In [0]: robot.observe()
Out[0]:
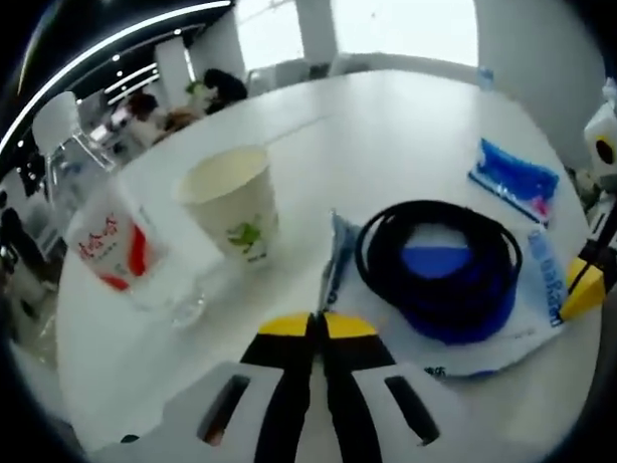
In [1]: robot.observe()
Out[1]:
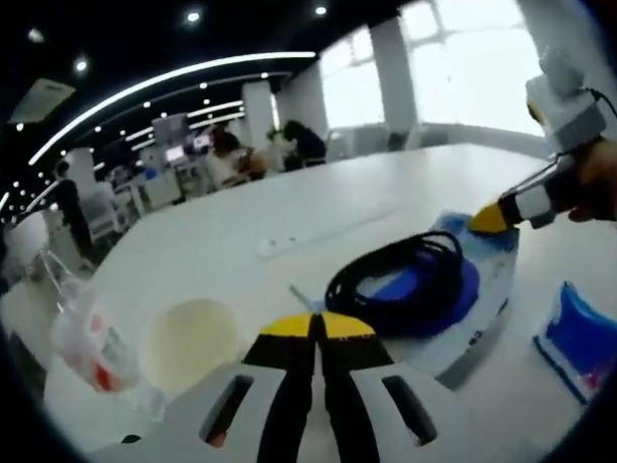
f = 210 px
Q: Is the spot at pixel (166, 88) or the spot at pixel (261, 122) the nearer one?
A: The spot at pixel (166, 88)
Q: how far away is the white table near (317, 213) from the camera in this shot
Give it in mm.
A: Around 427 mm
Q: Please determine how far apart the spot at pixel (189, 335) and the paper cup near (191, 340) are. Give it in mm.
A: Around 4 mm
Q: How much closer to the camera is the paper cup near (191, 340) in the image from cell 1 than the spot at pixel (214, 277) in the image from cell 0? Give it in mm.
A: 68 mm
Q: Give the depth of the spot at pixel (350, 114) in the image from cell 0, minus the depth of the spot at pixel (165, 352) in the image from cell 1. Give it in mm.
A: 318 mm
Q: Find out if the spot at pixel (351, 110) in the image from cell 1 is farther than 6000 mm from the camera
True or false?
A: False
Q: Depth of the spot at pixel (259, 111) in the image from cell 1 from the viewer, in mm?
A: Around 4752 mm
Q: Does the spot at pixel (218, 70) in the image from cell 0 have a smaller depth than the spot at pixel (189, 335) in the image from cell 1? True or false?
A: False
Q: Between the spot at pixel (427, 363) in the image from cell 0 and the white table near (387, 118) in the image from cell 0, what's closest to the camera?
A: The spot at pixel (427, 363) in the image from cell 0
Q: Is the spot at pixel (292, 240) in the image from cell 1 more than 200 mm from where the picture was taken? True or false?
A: True
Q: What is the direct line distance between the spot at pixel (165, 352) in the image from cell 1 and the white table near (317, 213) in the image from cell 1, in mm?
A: Around 369 mm
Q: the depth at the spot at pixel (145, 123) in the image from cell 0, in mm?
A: Around 1323 mm
